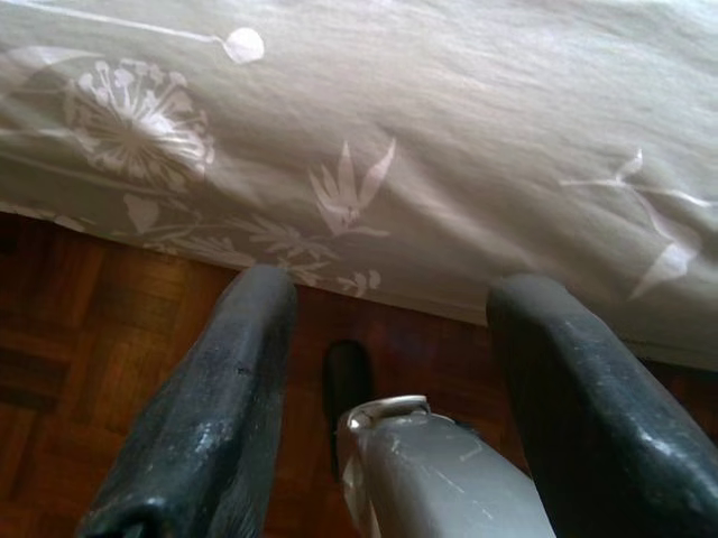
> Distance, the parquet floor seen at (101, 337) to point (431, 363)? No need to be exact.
Around 49 cm, point to point.
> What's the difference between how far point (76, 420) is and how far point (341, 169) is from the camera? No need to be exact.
The gap is 40 cm.
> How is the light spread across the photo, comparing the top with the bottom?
Bright at the top, dim at the bottom
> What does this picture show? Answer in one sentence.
Two dark gripper fingers and a scuffed grey part are seen in front of a pale fabric with a white plant print, which hangs above a dark parquet floor.
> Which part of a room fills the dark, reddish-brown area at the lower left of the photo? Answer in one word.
Floor
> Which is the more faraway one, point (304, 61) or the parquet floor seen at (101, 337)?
The parquet floor seen at (101, 337) is further away.
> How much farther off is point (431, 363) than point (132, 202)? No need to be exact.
That's about 35 cm.
